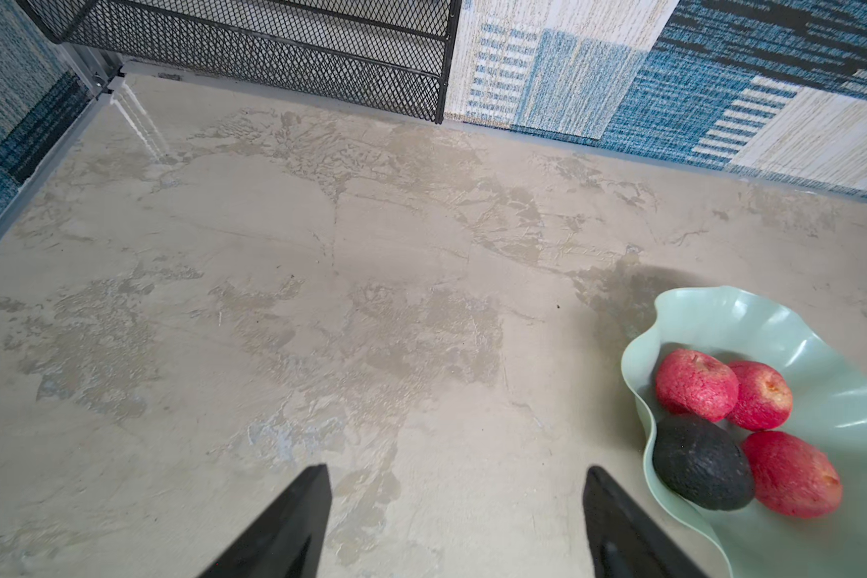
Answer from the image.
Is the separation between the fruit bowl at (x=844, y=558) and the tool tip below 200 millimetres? no
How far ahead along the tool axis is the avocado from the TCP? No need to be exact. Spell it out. ninety-four millimetres
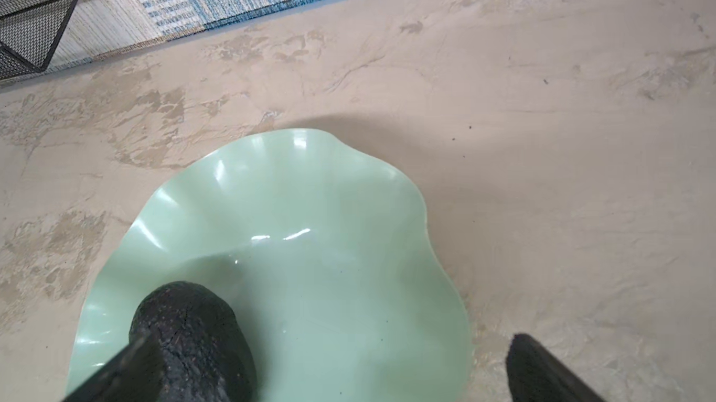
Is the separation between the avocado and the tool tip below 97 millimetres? no
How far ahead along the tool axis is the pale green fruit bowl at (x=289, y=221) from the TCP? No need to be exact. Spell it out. one hundred fifty-three millimetres
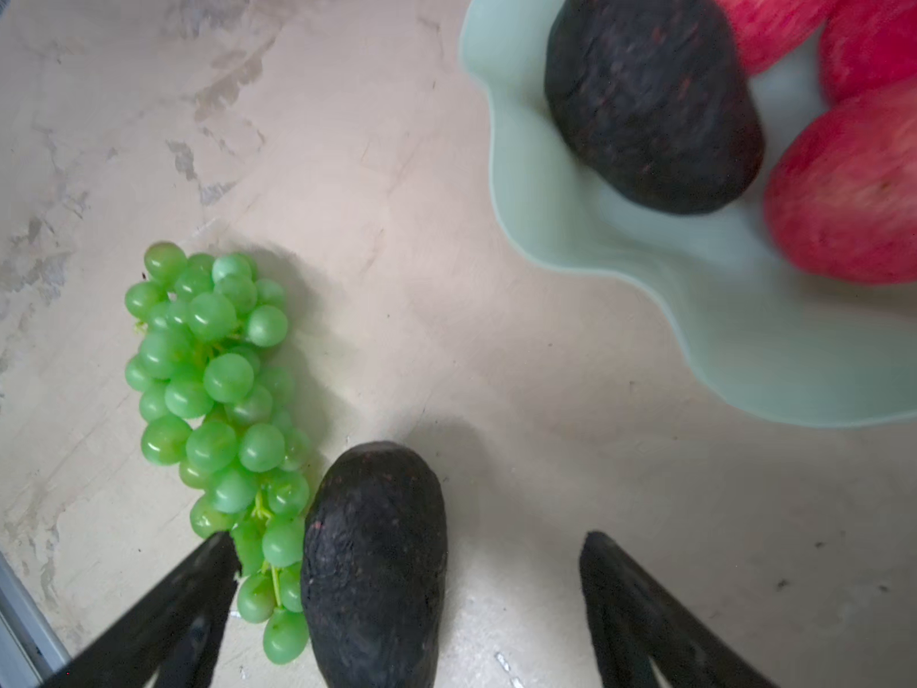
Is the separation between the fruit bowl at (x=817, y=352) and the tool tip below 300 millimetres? yes
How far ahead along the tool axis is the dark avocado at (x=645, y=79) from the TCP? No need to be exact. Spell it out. eighty-two millimetres
